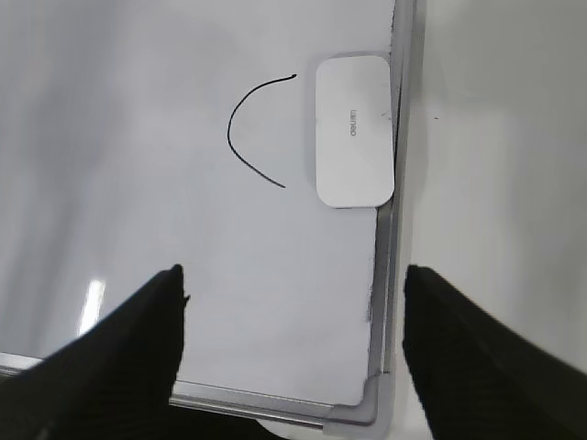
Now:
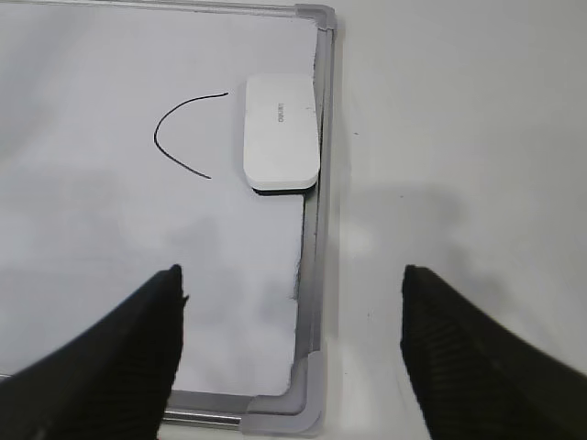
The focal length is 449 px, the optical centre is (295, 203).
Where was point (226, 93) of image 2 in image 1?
[294, 75]
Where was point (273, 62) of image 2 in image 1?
[345, 26]
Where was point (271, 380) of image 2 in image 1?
[347, 392]
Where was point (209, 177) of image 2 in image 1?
[283, 185]
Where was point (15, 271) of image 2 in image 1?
[133, 283]
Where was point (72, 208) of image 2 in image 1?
[168, 220]
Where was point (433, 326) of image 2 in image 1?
on the gripper
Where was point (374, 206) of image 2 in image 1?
[447, 217]
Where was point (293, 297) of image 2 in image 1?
[367, 319]
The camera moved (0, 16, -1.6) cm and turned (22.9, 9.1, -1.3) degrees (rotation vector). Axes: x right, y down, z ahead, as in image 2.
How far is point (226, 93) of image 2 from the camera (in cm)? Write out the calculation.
In image 1: (294, 75)
Lens distortion: small
Corrected for the turn = (294, 75) rotated by (-22.9, -9.1, 1.3) degrees = (223, 257)
Shift in y = 257 - 93 = 164 px
Pixels from centre = 257 - 203 = 54 px
Depth = (focal length × move down - pixels from centre × move ahead) / shift = (449 × 16 - 54 × (-1.6)) / 164 = (7184 - (-86.4)) / 164 = 7270.4 / 164 = 44.3 cm
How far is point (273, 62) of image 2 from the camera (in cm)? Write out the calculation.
In image 1: (345, 26)
Lens distortion: small
Corrected for the turn = (345, 26) rotated by (-22.9, -9.1, 1.3) degrees = (273, 215)
Shift in y = 215 - 62 = 153 px
Pixels from centre = 215 - 203 = 12 px
Depth = (focal length × move down - pixels from centre × move ahead) / shift = (449 × 16 - 12 × (-1.6)) / 153 = (7184 - (-19.2)) / 153 = 7203.2 / 153 = 47.1 cm
